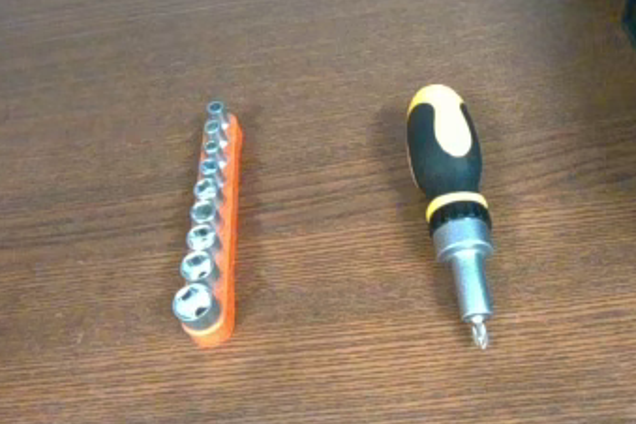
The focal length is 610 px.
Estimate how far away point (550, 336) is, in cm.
22.5
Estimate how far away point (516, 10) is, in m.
0.334
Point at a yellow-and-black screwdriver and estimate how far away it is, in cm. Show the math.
Location: (443, 137)
Endpoints: (429, 220), (488, 212)
Span in pixels = √((488 − 429)² + (220 − 212)²) = 60 px
Real span ≈ 2.3 cm
Distance = focal length × real span ÷ span in pixels = 610 × 2.3 ÷ 60 = 23.4 cm
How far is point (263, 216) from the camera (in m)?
0.274
